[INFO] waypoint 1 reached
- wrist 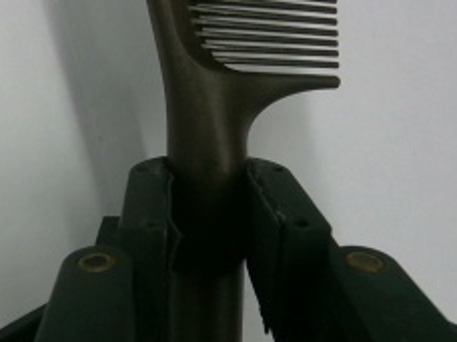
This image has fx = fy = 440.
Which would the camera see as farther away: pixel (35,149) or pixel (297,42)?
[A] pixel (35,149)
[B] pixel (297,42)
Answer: [A]
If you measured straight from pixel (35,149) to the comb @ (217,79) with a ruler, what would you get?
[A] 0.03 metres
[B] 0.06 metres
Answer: [B]
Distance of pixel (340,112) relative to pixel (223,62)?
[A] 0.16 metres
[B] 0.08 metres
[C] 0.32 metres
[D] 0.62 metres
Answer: [B]
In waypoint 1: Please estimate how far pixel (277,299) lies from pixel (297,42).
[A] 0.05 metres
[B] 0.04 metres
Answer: [A]
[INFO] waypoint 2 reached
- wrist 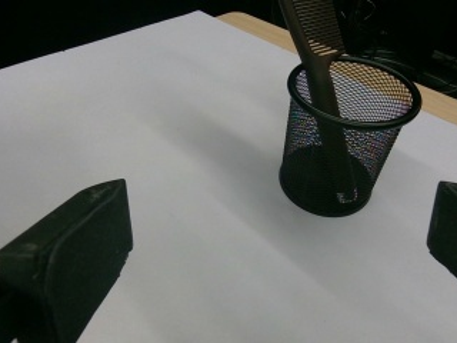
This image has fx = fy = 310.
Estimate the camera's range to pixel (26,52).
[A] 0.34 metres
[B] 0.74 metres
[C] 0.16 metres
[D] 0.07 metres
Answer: [B]
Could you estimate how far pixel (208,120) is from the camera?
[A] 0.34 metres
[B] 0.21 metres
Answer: [A]
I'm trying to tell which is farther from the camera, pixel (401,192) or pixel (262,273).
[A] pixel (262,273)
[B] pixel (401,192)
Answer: [B]
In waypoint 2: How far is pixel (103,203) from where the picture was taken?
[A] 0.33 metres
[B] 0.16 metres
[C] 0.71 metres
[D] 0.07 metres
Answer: [D]
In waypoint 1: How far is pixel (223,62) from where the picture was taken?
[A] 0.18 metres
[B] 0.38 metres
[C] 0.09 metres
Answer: [C]
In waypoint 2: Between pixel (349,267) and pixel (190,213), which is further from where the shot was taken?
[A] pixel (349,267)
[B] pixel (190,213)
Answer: [B]
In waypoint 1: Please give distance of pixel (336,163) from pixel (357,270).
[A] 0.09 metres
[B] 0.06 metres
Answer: [A]
